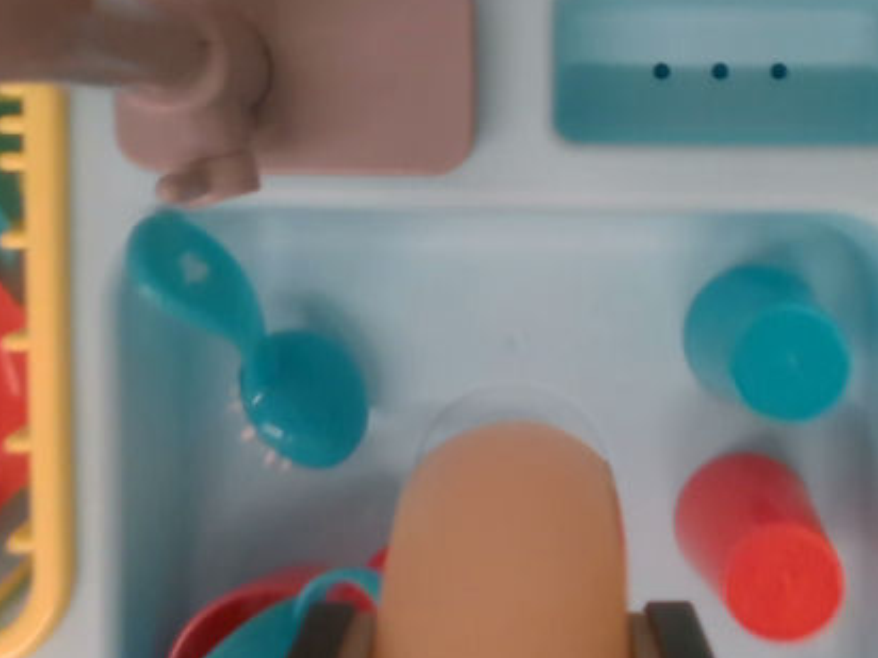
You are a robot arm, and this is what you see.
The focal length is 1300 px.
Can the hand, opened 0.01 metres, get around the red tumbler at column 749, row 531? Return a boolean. False
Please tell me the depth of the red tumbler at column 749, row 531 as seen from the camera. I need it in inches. 13.0 inches
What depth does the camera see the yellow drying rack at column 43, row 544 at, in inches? 12.6 inches
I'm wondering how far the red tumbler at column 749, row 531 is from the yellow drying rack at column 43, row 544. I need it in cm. 17.5 centimetres
